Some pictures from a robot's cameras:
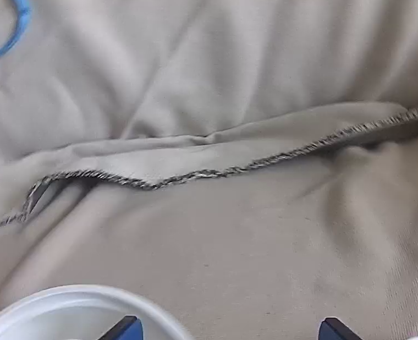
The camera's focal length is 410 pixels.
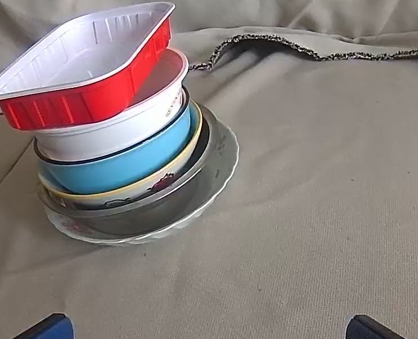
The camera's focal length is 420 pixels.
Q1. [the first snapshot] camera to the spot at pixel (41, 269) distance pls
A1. 370 mm

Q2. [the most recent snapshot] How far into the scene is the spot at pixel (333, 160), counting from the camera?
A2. 401 mm

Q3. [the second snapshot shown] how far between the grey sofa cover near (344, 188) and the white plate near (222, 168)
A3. 116 mm

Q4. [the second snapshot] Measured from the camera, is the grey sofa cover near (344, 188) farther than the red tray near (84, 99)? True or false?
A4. true

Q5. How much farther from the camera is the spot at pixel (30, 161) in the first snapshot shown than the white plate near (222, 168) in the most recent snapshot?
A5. 179 mm

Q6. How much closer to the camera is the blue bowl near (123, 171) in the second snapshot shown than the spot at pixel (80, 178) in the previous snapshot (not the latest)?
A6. 178 mm

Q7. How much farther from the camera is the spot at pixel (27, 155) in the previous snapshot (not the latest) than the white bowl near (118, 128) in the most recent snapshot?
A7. 239 mm

